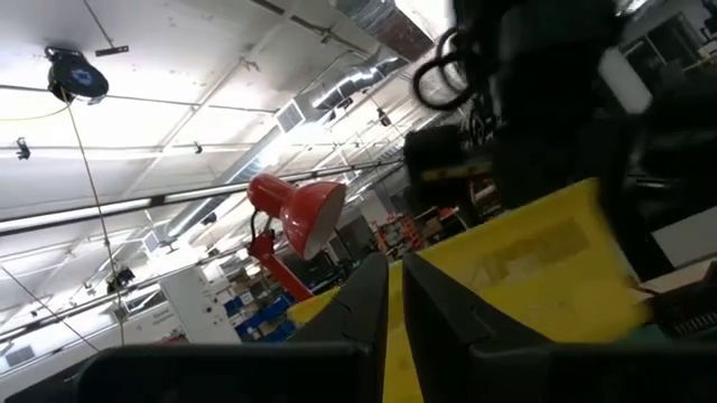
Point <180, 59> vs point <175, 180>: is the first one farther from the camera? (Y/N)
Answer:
N
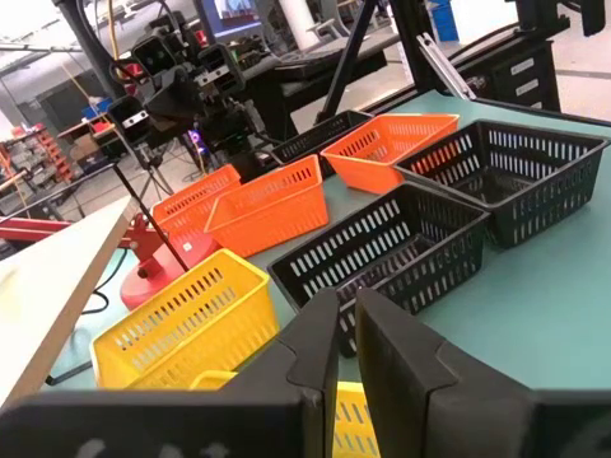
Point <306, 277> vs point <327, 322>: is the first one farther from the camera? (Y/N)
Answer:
Y
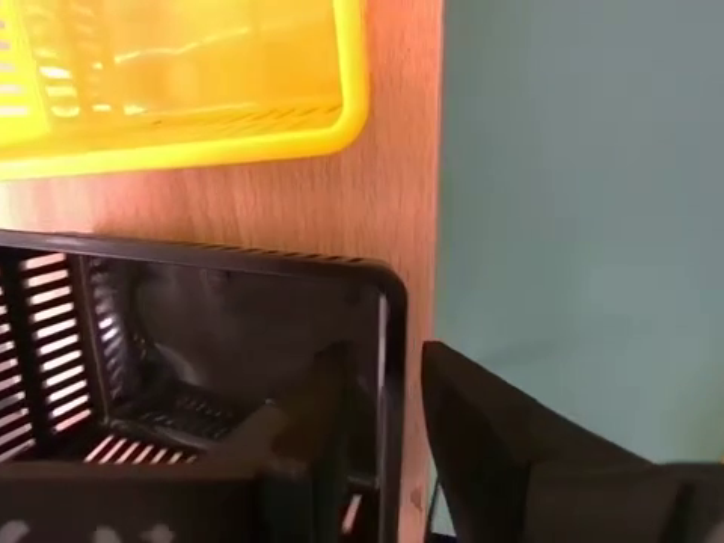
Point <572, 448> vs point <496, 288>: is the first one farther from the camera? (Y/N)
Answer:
N
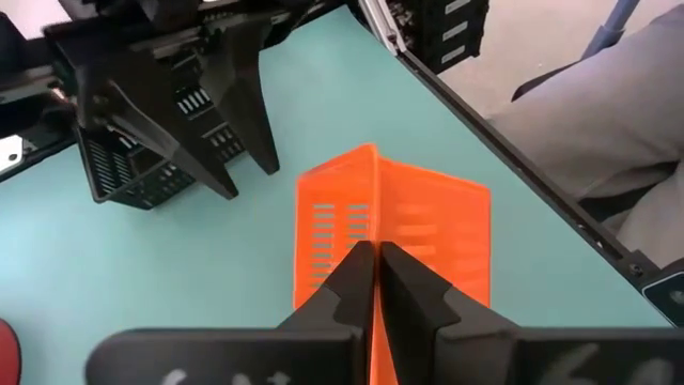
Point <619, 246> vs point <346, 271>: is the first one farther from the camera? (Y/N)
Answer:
Y
